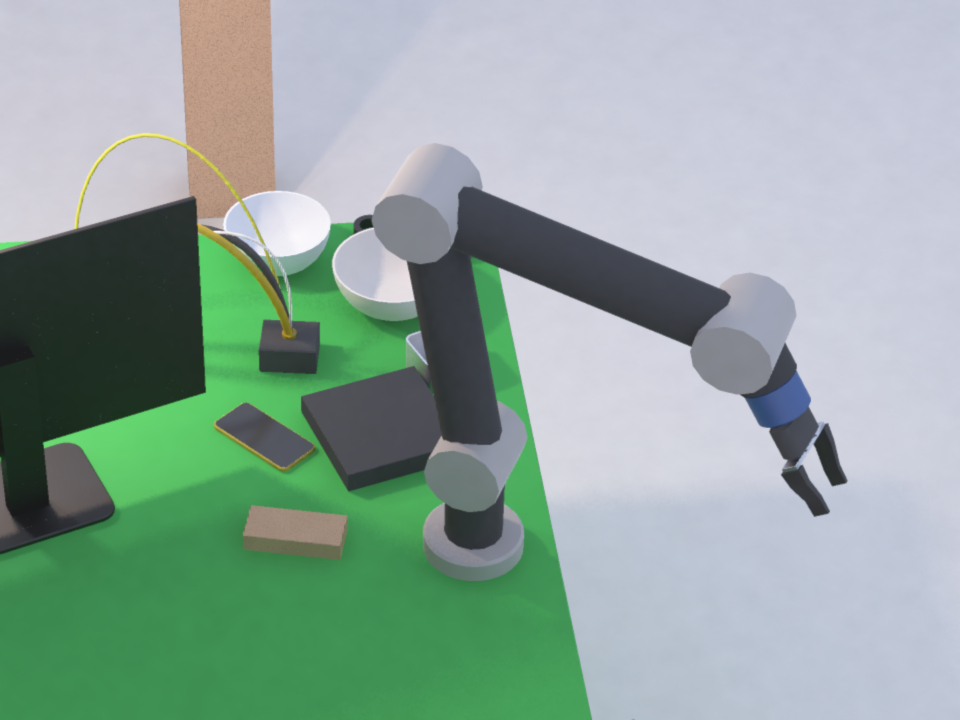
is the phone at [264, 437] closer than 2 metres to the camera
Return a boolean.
False
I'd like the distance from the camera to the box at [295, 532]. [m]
3.90
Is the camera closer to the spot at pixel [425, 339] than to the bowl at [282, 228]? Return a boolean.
True
